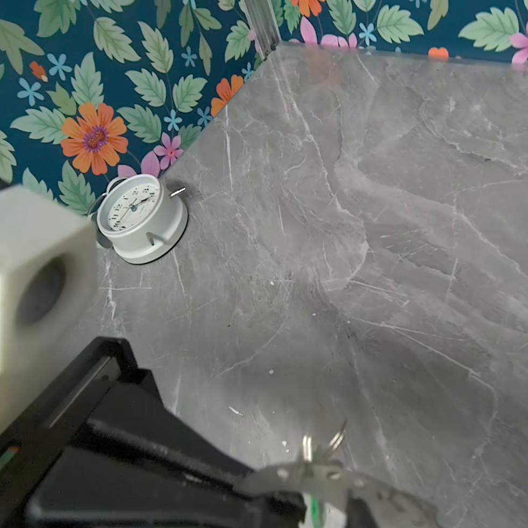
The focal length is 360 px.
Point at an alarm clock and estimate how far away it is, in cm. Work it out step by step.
Location: (141, 213)
Opposite edges: (124, 260), (157, 178)
Size in the image = √((157 − 124)² + (260 − 178)²) = 88 px
Real size ≈ 11.6 cm
Distance from the camera = focal length × real size / size in the image = 360 × 11.6 / 88 = 47.5 cm
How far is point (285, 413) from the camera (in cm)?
35.2
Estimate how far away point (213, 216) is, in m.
0.51
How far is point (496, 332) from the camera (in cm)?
33.1
